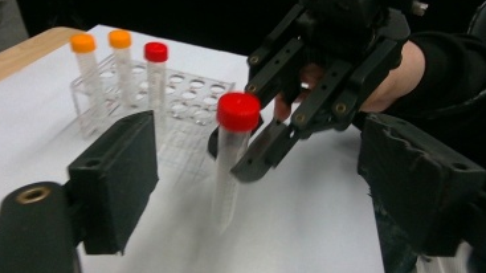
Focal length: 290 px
Would you mind estimating how wide the red cap @ (239, 109) is? [cm]
2.1cm.
In terms of distance to the camera, which is greater: the orange cap @ (82, 41) or the red cap @ (239, 109)?
[A] the orange cap [B] the red cap
A
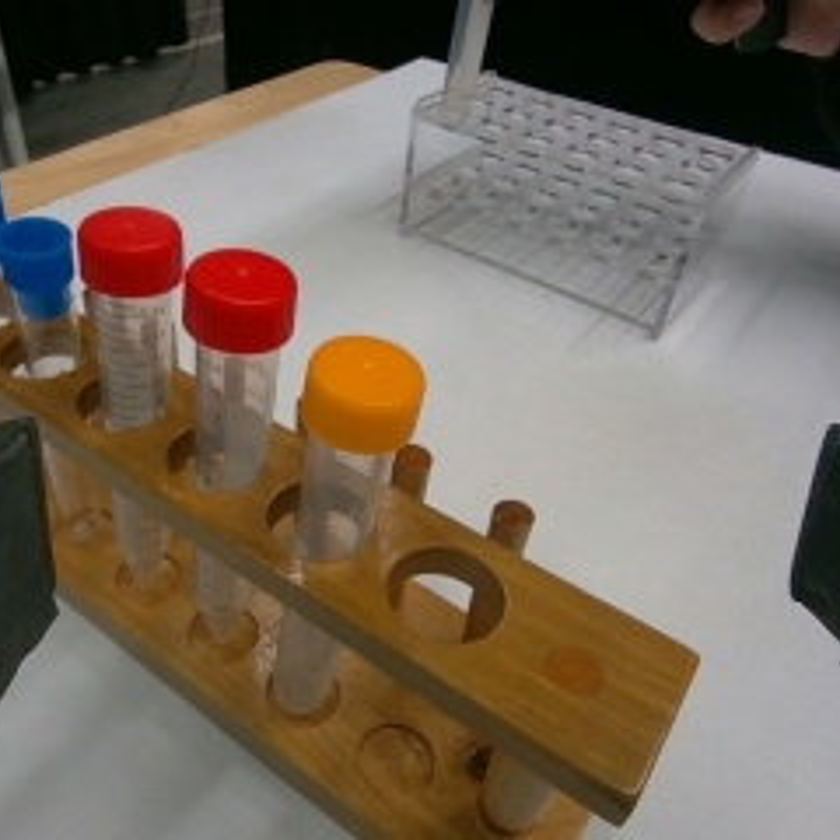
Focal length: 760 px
Would you mind estimating how wide the orange cap @ (362, 379) is? [cm]
2.0cm.
